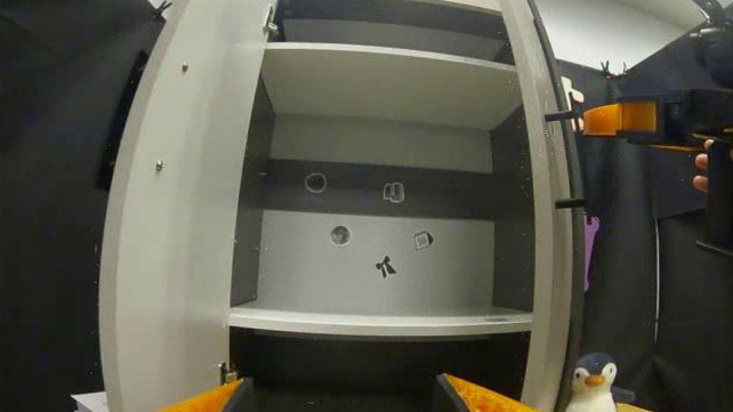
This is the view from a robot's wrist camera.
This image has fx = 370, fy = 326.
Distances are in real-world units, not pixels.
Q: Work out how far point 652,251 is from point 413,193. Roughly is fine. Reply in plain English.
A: Approximately 83 cm.
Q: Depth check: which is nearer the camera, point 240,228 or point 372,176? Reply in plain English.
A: Should be point 240,228.
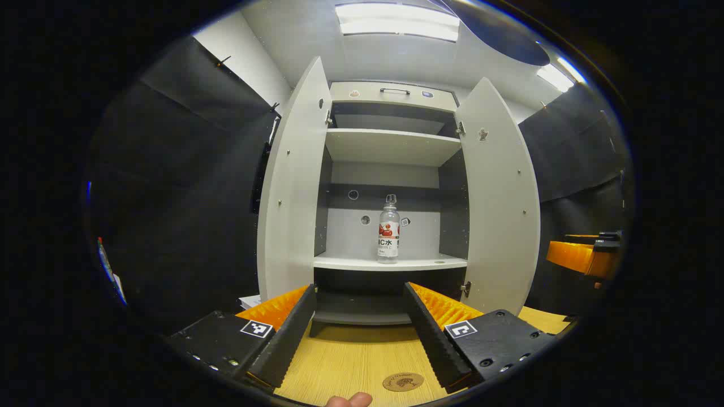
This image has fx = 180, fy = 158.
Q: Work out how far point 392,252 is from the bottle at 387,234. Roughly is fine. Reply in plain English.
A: Approximately 6 cm.
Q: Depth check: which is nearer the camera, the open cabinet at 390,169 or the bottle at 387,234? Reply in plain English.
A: Should be the bottle.
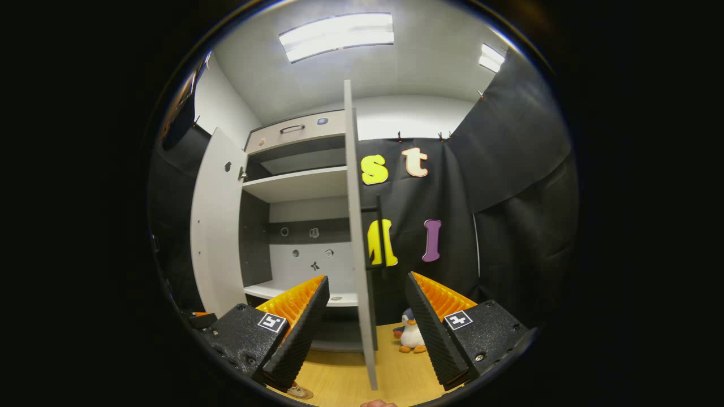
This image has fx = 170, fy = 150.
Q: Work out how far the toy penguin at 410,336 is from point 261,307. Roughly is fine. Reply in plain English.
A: Approximately 58 cm.
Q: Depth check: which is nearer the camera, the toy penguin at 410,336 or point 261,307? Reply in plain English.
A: Should be point 261,307.
